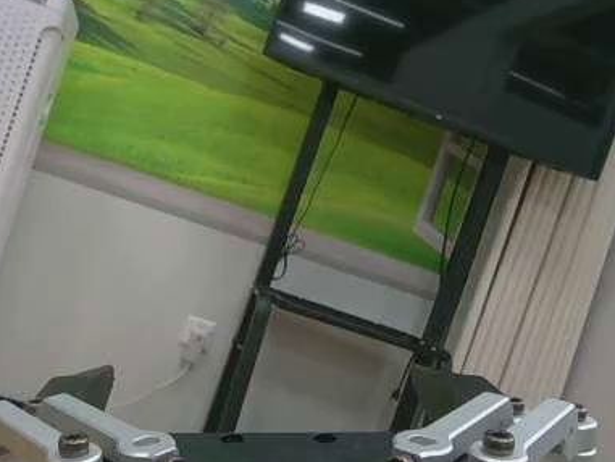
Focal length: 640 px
### Can you measure the spot at pixel column 65, row 142 to the spot at pixel column 349, row 142 (metres)? Leave out the unit.
0.80

### Depth estimate for the spot at pixel column 612, row 202, please. (in metres) Leave out the unit.
1.96

### Taking depth into account, what's the distance between the spot at pixel column 452, row 327 and the spot at pixel column 228, row 298 (metres)? Leave out the unit.
0.66

### Measure the spot at pixel column 577, row 5 to the spot at pixel column 341, row 298, straight line. (in metres) Leave out the unit.
1.00

